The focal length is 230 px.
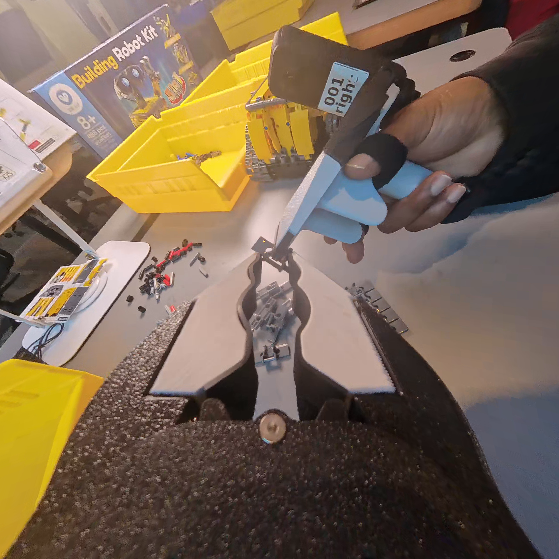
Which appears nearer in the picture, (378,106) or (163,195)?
(378,106)

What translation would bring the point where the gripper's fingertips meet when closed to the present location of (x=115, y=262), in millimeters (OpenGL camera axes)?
(-299, 16, -275)

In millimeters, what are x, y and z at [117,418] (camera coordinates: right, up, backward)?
(-40, -34, -57)

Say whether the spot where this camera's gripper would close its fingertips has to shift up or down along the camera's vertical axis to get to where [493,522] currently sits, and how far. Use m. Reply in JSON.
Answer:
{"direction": "down", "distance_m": 0.059}

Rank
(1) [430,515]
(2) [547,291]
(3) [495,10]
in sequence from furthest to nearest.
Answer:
(3) [495,10]
(2) [547,291]
(1) [430,515]

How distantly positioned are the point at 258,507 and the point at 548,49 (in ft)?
0.92

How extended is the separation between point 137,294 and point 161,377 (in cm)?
34.8

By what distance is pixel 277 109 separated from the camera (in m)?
0.30

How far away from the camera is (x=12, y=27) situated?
16.02 inches

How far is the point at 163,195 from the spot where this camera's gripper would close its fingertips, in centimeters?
35.3

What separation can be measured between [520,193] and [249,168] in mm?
330

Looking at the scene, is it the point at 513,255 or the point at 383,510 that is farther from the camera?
the point at 513,255

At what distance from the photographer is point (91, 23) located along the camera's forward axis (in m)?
0.46

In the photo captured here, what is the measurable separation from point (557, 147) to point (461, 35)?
1.513 feet

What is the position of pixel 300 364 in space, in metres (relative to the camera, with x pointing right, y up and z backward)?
(0.007, -0.027, -0.074)

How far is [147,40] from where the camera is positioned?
485 millimetres

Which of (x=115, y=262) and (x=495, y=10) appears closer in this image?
(x=115, y=262)

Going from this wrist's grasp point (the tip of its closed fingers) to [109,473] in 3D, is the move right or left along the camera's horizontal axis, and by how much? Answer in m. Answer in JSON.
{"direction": "left", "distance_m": 0.033}

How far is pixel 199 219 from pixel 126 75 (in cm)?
36.6

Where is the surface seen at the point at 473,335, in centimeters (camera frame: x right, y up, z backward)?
(15.0, -4.4, -18.1)

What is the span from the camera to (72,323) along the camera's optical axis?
372 mm

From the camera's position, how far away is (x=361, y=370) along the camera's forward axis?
6.9 cm

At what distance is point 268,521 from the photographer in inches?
1.57

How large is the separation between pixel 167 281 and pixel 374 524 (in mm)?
357

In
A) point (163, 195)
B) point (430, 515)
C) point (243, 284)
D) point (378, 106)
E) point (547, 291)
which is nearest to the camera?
point (430, 515)

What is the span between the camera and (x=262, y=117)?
308 mm

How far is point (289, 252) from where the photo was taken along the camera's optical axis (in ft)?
0.50
